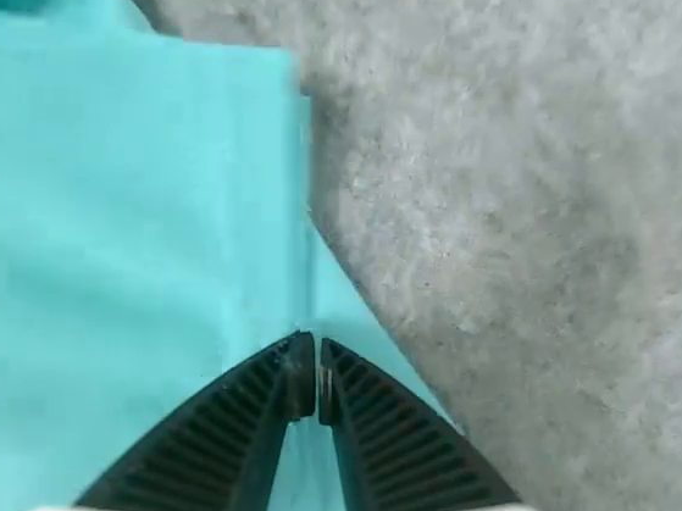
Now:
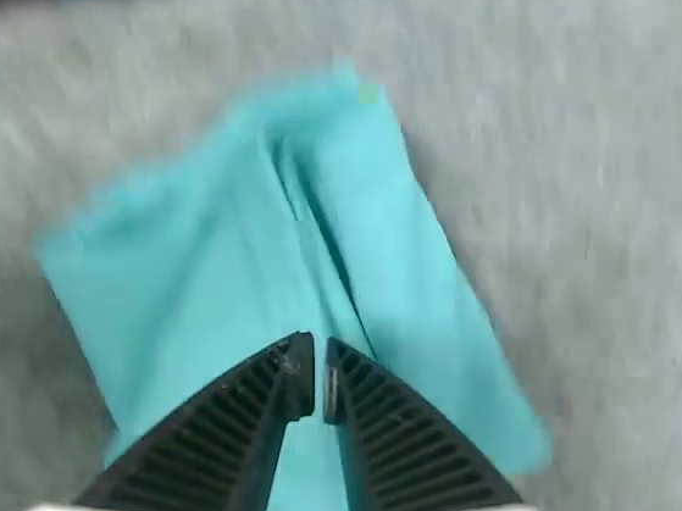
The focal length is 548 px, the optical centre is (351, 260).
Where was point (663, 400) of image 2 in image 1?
[595, 288]
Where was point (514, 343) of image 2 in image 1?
[351, 234]
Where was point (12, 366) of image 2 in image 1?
out of view
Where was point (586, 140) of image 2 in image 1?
out of view
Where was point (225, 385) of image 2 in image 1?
on the gripper
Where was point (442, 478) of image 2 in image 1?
on the gripper
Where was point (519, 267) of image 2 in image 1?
[342, 114]
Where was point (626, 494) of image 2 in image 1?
[554, 429]
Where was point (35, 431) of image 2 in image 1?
out of view
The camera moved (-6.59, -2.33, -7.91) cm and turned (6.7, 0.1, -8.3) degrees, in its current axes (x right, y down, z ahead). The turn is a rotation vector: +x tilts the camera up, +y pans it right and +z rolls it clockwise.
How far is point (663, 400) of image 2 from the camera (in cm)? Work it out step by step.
In image 1: (595, 288)
Lens distortion: small
Without the rotation = (595, 288) rotated by (-6.7, -0.1, 8.3) degrees = (587, 388)
Disparity in x = 587 - 663 = -76 px
Pixels from centre = 587 - 351 = 236 px
Depth = (focal length * move right - pixels from centre * move ahead) / disparity = (548 * (-6.59) - 236 * (-7.91)) / (-76) = (-3611.32 - (-1866.76)) / (-76) = -1744.56 / (-76) = 23.0 cm
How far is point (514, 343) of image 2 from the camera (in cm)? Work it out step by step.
In image 1: (351, 234)
Lens distortion: small
Without the rotation = (351, 234) rotated by (-6.7, -0.1, 8.3) degrees = (349, 298)
Disparity in x = 349 - 514 = -165 px
Pixels from centre = 349 - 351 = -2 px
Depth = (focal length * move right - pixels from centre * move ahead) / disparity = (548 * (-6.59) - (-2) * (-7.91)) / (-165) = (-3611.32 - 15.82) / (-165) = -3627.14 / (-165) = 22.0 cm
